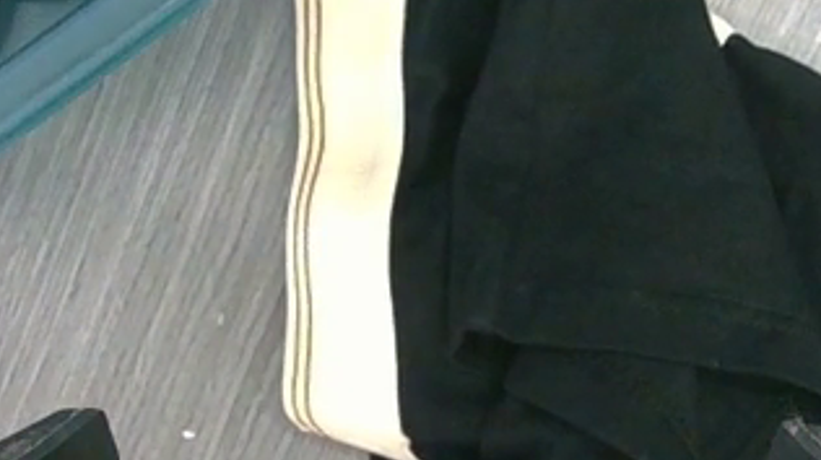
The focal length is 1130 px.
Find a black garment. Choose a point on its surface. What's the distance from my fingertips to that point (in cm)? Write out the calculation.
Where the fingertips would meet: pixel (432, 446), depth ~ 14.9 cm
Black garment: pixel (684, 266), depth ~ 25.5 cm
Forward = object depth - fingertip depth = 25.5 - 14.9 = 10.6 cm
Right of the fingertips ~ 5.5 cm
Down from the fingertips ~ -2.8 cm
Total distance = sqrt(forward**2 + right**2 + down**2) = sqrt(10.6**2 + 5.5**2 + (-2.8)**2) = 12.3 cm
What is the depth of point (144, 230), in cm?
32.8
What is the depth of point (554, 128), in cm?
27.1
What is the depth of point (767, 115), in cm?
27.3
